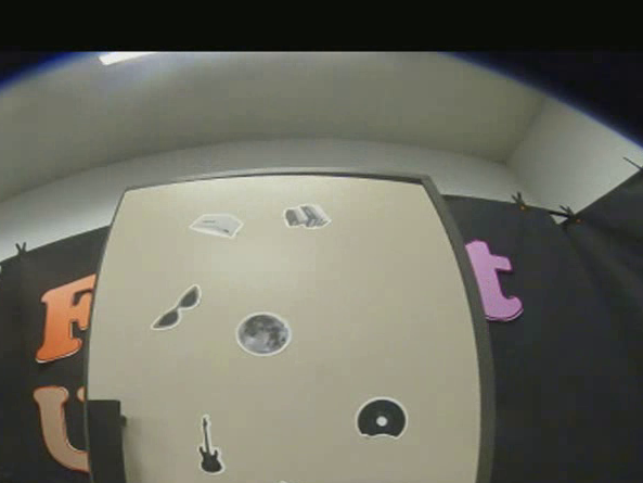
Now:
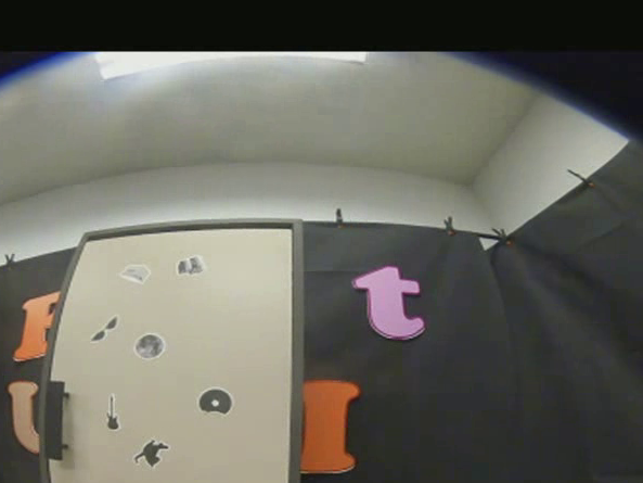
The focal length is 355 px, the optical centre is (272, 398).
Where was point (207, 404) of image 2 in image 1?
[370, 423]
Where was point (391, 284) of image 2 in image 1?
[484, 260]
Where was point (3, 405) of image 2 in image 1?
[30, 416]
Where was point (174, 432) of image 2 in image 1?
[311, 471]
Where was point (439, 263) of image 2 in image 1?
[523, 239]
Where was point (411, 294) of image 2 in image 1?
[504, 271]
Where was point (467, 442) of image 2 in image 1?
[567, 435]
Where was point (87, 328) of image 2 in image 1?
[146, 308]
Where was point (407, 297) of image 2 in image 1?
[500, 275]
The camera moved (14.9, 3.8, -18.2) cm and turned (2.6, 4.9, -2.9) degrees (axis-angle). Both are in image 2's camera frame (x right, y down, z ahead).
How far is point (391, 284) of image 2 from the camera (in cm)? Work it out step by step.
Match in image 1: (484, 260)
Lens distortion: too large to triangulate
Estimated depth ~ 106.7 cm
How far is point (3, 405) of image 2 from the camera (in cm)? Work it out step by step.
Match in image 1: (30, 416)
Lens distortion: too large to triangulate
Estimated depth ~ 118.0 cm
